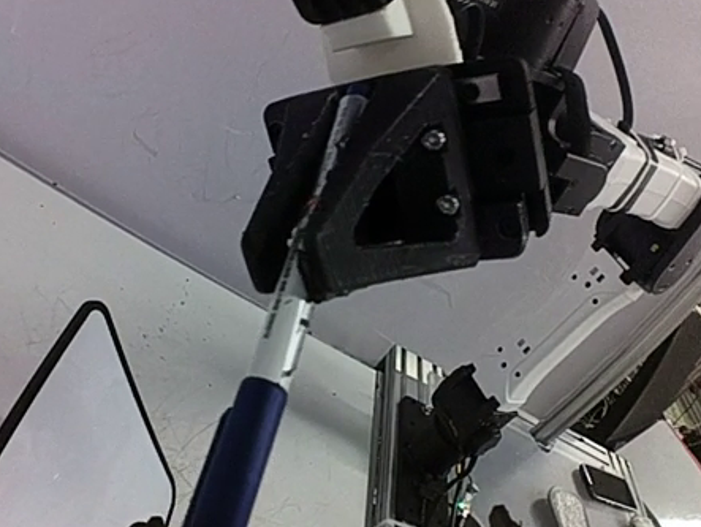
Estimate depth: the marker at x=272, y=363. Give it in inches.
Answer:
4.4
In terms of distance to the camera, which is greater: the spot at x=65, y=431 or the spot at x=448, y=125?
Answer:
spot at x=65, y=431
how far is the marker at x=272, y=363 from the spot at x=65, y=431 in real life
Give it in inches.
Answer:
8.3
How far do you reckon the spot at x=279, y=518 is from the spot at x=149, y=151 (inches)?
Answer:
18.9
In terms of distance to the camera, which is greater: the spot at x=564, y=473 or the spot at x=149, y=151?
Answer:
spot at x=564, y=473
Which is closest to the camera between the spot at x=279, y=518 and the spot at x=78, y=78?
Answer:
spot at x=279, y=518
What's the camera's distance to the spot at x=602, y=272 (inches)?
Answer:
19.9
